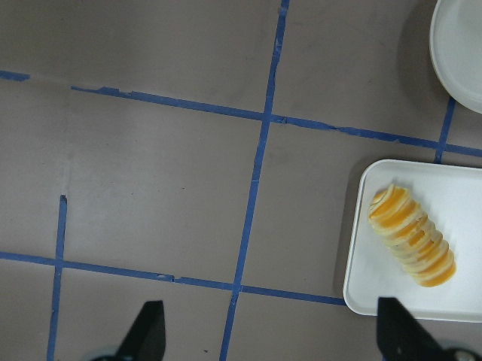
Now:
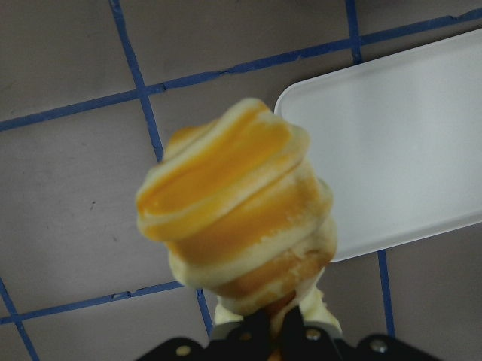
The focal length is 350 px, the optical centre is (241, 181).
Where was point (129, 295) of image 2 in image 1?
[172, 279]
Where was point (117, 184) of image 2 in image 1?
[209, 181]
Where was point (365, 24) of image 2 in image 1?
[454, 137]
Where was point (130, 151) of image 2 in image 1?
[234, 159]
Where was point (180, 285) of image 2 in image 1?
[219, 287]
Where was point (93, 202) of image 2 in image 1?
[182, 188]
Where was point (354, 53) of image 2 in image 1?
[437, 154]
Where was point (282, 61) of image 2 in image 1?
[382, 138]
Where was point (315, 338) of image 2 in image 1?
on the gripper
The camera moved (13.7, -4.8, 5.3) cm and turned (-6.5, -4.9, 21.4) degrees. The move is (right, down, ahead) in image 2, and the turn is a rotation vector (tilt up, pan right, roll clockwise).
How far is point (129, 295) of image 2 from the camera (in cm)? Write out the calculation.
Match in image 1: (172, 279)
Lens distortion: small
With the camera's turn undone = (172, 279) rotated by (6.5, 4.9, -21.4) degrees = (235, 250)
Parallax in x = 235 − 129 = 106 px
Pixels from centre = 235 − 241 = -6 px
Depth = (focal length × move right − pixels from centre × move ahead) ÷ parallax = (350 × 13.7 − (-6) × 5.3) ÷ 106 = (4795 − (-31.8)) ÷ 106 = 4826.8 ÷ 106 = 45.5 cm
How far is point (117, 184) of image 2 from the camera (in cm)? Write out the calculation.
Match in image 1: (209, 181)
Lens distortion: small
With the camera's turn undone = (209, 181) rotated by (6.5, 4.9, -21.4) degrees = (233, 148)
Parallax in x = 233 − 117 = 116 px
Pixels from centre = 233 − 241 = -8 px
Depth = (focal length × move right − pixels from centre × move ahead) ÷ parallax = (350 × 13.7 − (-8) × 5.3) ÷ 116 = (4795 − (-42.4)) ÷ 116 = 4837.4 ÷ 116 = 41.7 cm
